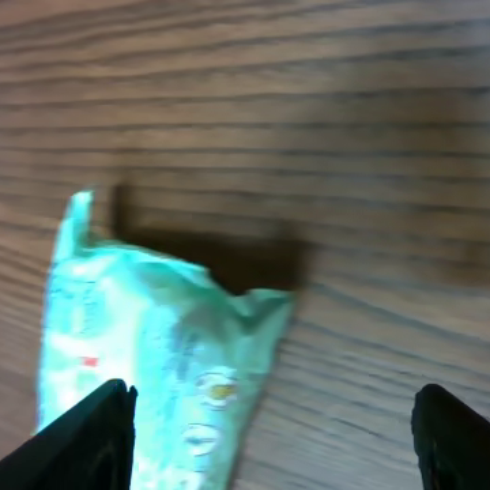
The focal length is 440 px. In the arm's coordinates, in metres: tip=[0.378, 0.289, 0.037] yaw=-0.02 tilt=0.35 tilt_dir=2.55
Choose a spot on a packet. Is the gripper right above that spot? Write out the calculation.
Packet: at (162, 368)
Going straight down, the gripper lands at: (328, 325)
Error right in the picture ≈ -0.039 m
Error up in the picture ≈ -0.004 m
Picture right, in the arm's axes = (cos(yaw), sin(yaw)) = (cos(-0.02), sin(-0.02)) = (1.000, -0.020)
Picture up, in the arm's axes = (-sin(yaw), cos(yaw)) = (0.020, 1.000)
Move = error right * picture right + error up * picture up = -0.039 * (1.000, -0.020) + (-0.004) * (0.020, 1.000) = (-0.039, -0.003) m
Target = tip + move = (0.378, 0.289) + (-0.039, -0.003) = (0.339, 0.286) m
Length of the move = sqrt((-0.039)^2 + (-0.003)^2) = 0.039 m
Lined up (within 0.02 m)? 0.039 >= 0.02, so no
